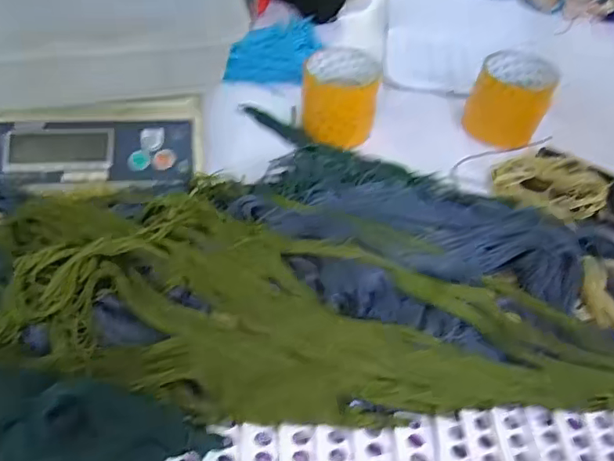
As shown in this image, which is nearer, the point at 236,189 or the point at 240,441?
the point at 240,441

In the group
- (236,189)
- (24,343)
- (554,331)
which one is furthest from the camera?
(236,189)

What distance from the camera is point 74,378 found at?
383 millimetres

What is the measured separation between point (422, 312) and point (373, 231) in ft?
0.261

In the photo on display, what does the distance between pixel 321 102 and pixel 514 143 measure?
225 mm

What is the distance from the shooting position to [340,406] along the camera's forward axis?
0.411m

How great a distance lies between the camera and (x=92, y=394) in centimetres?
38.5

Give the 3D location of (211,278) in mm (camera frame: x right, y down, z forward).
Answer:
(-68, 34, 409)

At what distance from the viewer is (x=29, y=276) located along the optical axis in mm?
386

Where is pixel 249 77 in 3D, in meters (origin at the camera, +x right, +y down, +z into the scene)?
(-0.070, -0.185, 0.696)

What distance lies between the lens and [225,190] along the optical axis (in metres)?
0.526

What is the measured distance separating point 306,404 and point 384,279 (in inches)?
4.18

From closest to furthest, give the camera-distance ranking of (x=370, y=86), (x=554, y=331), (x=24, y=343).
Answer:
(x=24, y=343) < (x=554, y=331) < (x=370, y=86)

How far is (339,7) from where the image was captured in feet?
2.823

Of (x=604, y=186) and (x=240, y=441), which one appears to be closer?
(x=240, y=441)

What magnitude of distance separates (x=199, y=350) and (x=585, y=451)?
11.25 inches

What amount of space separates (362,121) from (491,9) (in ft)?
1.406

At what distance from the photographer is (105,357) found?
0.394 metres

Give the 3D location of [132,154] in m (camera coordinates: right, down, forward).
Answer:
(-0.165, -0.072, 0.544)

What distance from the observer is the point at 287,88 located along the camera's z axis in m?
0.698

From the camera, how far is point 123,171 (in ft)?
1.764

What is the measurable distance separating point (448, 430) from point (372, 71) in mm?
382
